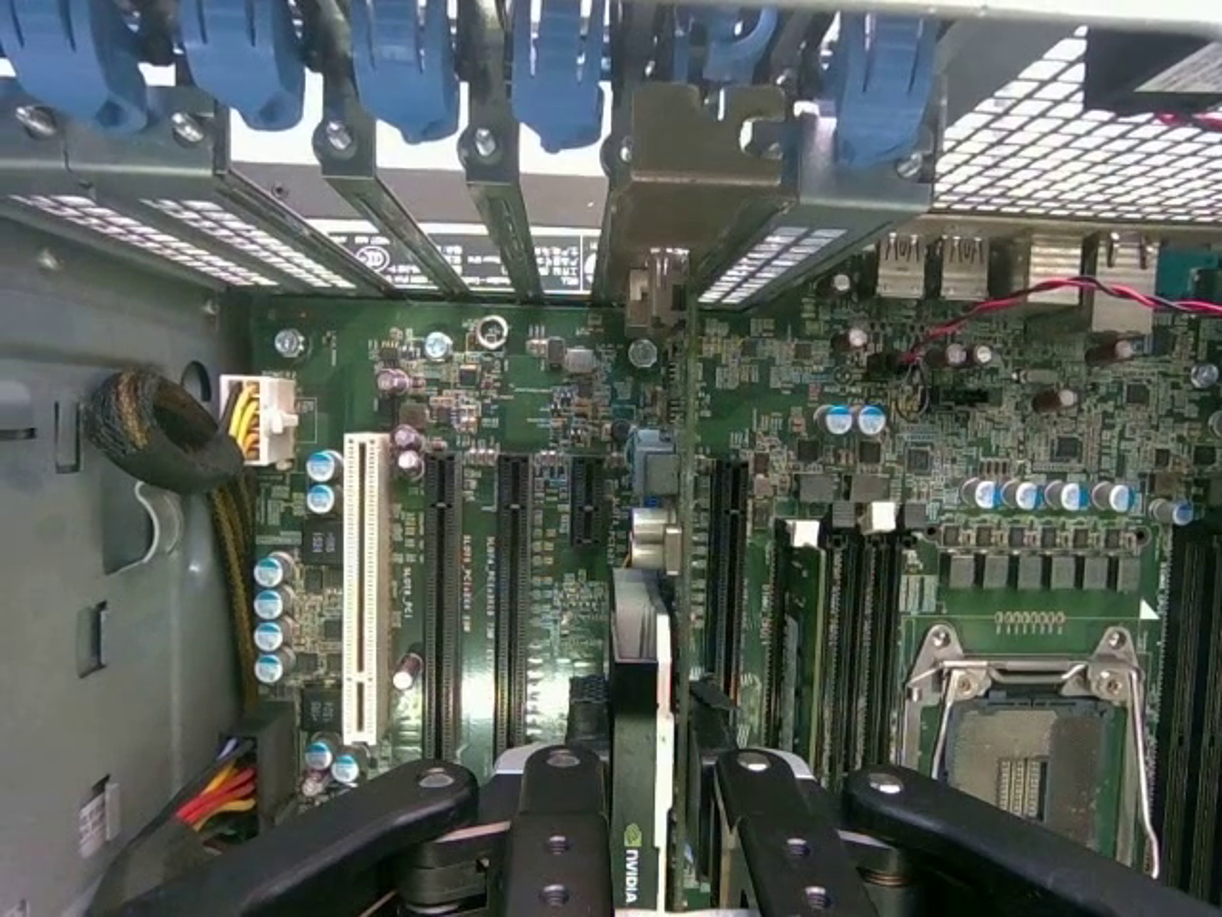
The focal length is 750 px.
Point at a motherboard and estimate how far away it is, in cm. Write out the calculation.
Pixel: (919, 558)
Opposite edges: (258, 517), (1200, 591)
Apparent size = sqrt((1200 - 258)^2 + (591 - 517)^2) = 945 px
Actual size: about 27.8 cm
Distance from the camera = focal length * actual size / apparent size = 750 * 27.8 / 945 = 22.1 cm
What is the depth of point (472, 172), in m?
0.105
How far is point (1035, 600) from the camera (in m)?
0.222
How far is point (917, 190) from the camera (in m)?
0.107
